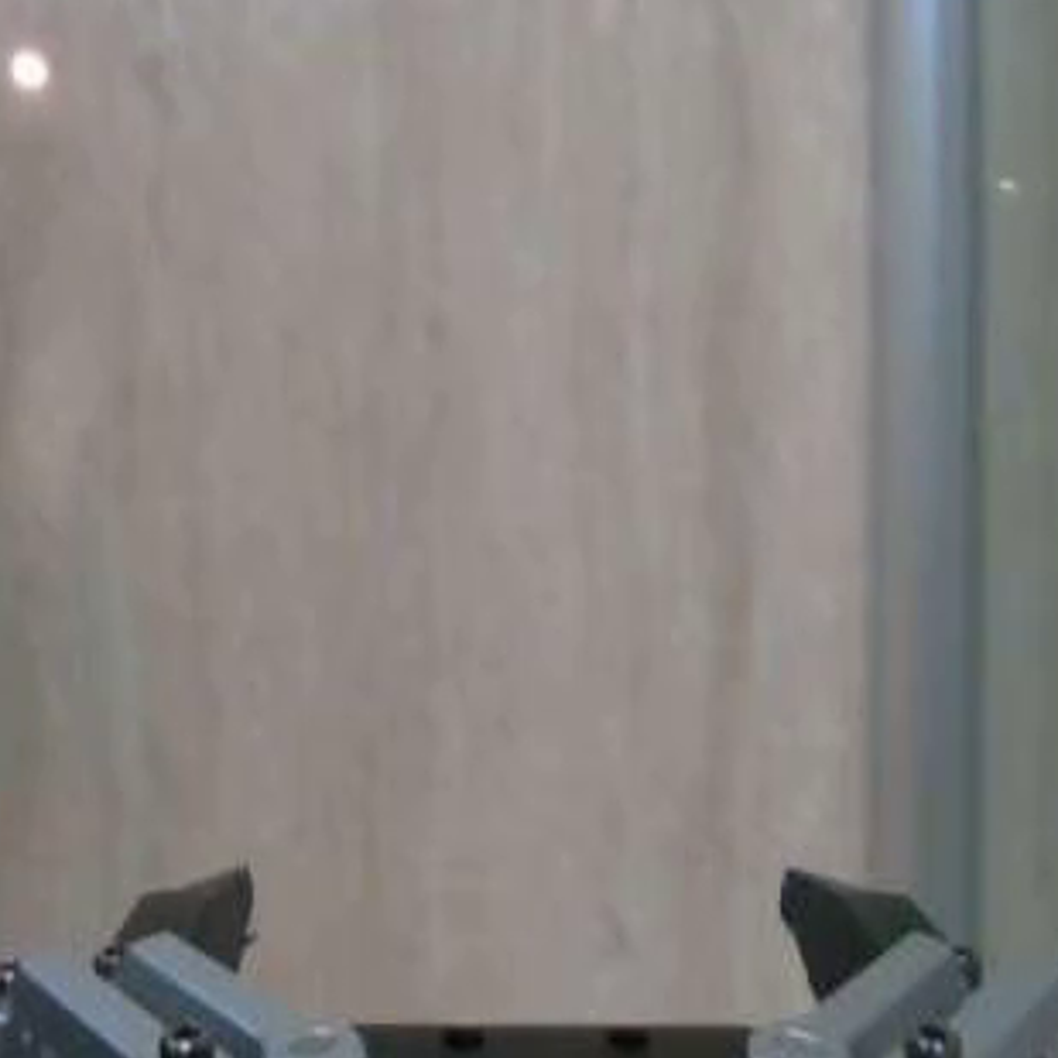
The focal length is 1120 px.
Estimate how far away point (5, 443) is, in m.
0.45
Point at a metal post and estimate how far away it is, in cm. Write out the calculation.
Pixel: (922, 279)
Edges: (874, 318), (980, 318)
Size in the image = 980 - 874 = 106 px
Real size ≈ 4.9 cm
Distance from the camera = focal length × real size / size in the image = 1120 × 4.9 / 106 = 51.8 cm
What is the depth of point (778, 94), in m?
0.56
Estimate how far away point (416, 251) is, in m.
0.50
